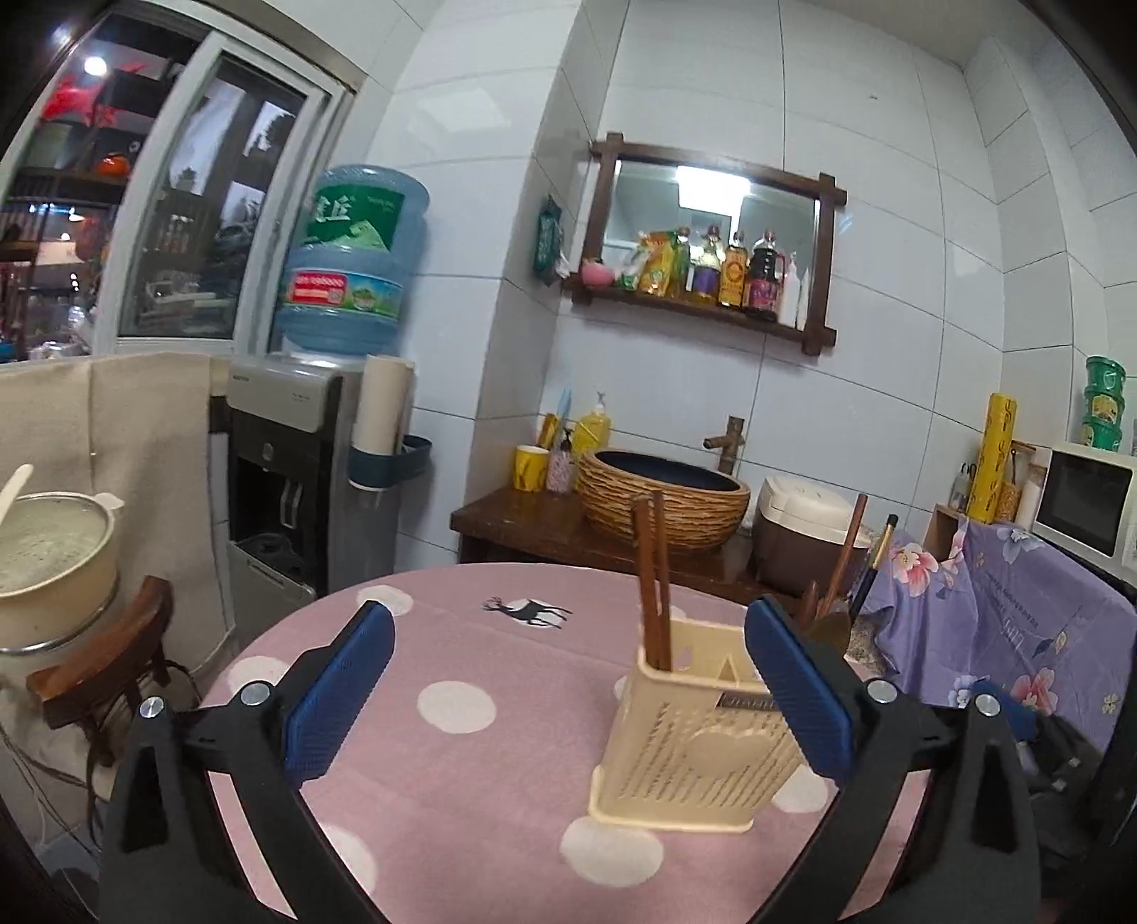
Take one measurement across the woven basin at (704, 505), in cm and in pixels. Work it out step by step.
Actual size: about 34.6 cm
Opposite edges: (577, 487), (743, 514)
Apparent size = sqrt((743 - 577)^2 + (514 - 487)^2) = 168 px
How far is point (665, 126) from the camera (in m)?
1.02
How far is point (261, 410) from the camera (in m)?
0.67
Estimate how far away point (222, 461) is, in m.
0.74
